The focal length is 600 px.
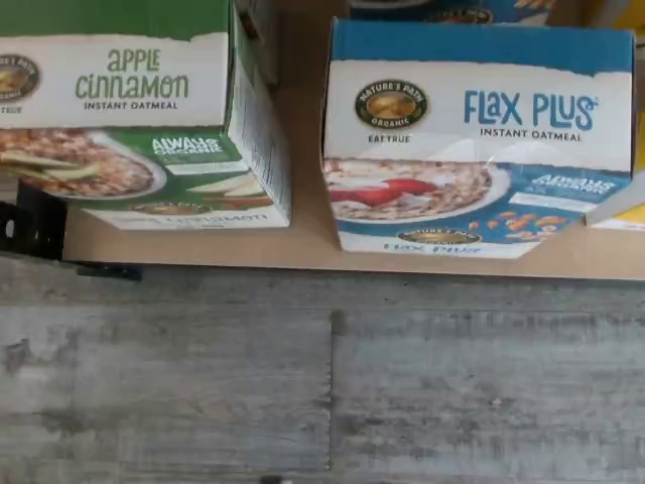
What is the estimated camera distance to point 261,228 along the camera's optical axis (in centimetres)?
44.3

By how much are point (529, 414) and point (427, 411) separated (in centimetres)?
8.2

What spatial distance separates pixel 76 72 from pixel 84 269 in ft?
0.798

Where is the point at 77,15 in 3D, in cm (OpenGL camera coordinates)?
(-11.1, 10.3, -26.6)

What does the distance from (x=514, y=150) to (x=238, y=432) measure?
36.8cm

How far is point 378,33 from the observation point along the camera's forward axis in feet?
0.831

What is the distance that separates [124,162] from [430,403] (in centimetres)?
32.9

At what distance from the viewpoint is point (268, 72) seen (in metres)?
0.437

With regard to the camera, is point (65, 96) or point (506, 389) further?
point (506, 389)

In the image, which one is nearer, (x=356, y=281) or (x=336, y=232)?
(x=336, y=232)

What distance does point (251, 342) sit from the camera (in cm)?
52.3

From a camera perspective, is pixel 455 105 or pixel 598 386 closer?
pixel 455 105

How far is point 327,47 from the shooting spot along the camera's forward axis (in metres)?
0.469

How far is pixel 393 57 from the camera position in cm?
25.0

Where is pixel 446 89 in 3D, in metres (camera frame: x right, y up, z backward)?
(0.047, 0.066, -0.245)

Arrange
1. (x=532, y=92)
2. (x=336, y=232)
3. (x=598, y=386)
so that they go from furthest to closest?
1. (x=598, y=386)
2. (x=336, y=232)
3. (x=532, y=92)

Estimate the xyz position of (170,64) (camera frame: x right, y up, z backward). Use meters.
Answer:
(-0.068, 0.080, -0.259)

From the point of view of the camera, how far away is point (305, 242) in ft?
1.474

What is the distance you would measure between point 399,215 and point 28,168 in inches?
7.28

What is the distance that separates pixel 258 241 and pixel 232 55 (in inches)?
8.13

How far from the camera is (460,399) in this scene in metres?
0.503

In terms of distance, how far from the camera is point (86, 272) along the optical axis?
1.678 feet

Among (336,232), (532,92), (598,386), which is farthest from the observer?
(598,386)
